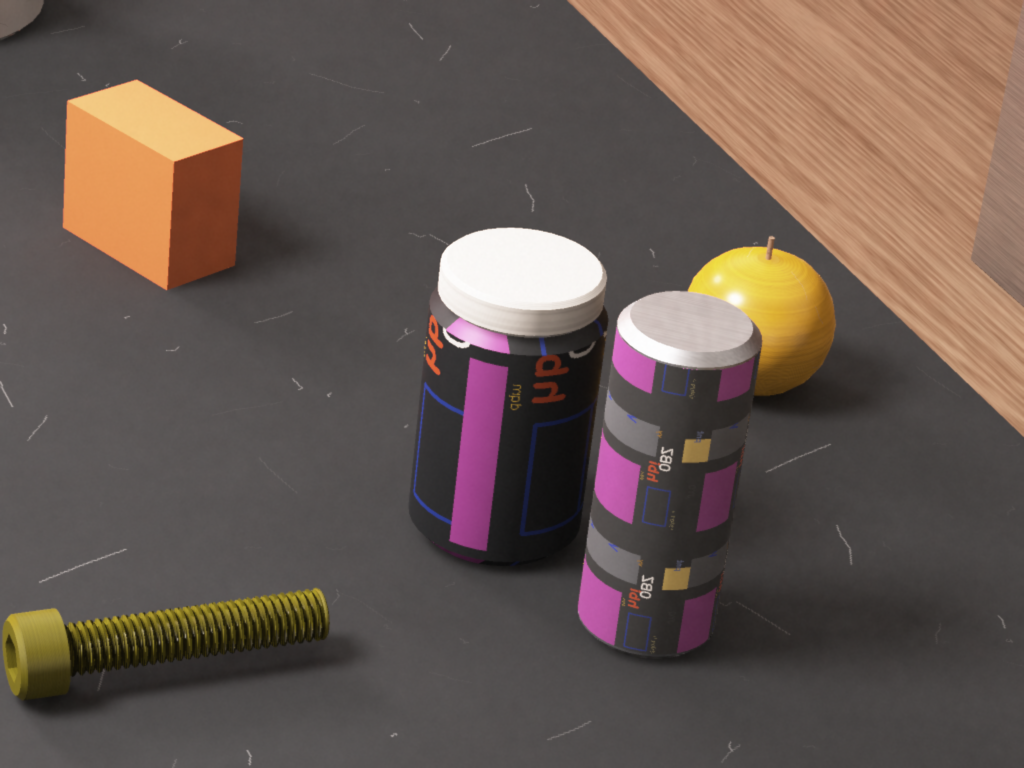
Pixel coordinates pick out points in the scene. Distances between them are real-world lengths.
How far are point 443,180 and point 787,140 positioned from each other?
2331 mm

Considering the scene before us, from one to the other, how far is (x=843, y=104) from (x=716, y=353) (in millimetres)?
2843

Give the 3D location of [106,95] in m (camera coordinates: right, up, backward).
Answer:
(-0.183, 0.131, -1.378)

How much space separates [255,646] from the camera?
1.117m

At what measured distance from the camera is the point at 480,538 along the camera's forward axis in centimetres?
118.2

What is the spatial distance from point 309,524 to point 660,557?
0.159 metres

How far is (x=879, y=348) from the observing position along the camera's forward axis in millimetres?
1382

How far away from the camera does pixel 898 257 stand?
3529 millimetres

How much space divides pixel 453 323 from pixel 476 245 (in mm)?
37

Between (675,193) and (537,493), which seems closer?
(537,493)

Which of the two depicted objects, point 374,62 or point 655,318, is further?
point 374,62

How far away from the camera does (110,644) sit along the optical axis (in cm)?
108.8

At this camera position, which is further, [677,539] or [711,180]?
[711,180]

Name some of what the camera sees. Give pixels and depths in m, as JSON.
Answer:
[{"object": "bolt", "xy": [151, 637], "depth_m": 1.095}, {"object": "block", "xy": [152, 183], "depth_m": 1.343}]

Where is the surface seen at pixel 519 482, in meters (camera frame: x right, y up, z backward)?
(0.003, -0.038, -1.169)

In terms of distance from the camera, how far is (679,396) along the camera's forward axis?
42.87 inches

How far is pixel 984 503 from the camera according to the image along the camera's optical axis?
127.4 cm

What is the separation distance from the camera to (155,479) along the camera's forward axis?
4.015 ft
